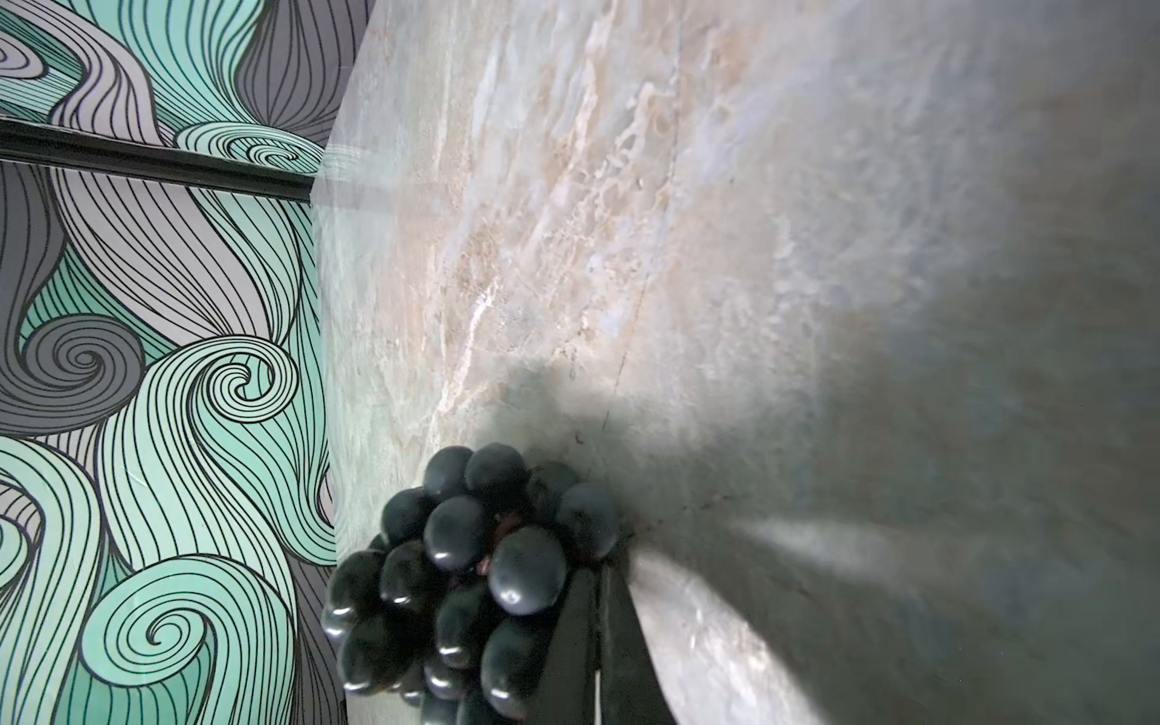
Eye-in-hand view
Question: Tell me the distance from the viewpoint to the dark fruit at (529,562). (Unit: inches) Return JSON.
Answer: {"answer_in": 3.7}

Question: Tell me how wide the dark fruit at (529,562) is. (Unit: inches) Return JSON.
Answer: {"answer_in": 0.7}

